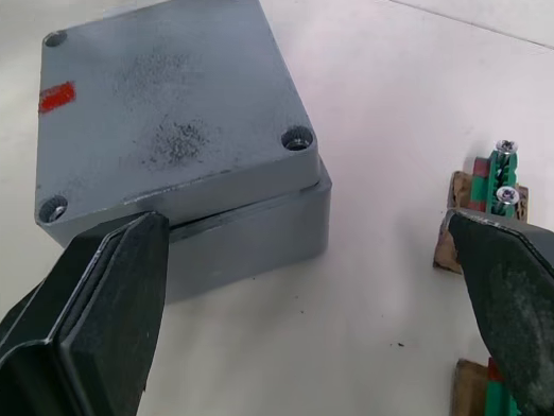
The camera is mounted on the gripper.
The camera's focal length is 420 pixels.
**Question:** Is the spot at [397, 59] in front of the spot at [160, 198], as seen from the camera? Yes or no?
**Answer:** no

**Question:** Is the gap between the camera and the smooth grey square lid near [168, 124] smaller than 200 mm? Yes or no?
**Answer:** yes

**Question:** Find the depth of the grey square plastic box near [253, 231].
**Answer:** 117 mm

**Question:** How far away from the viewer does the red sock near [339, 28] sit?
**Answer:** I don't see the red sock anywhere in the frame.

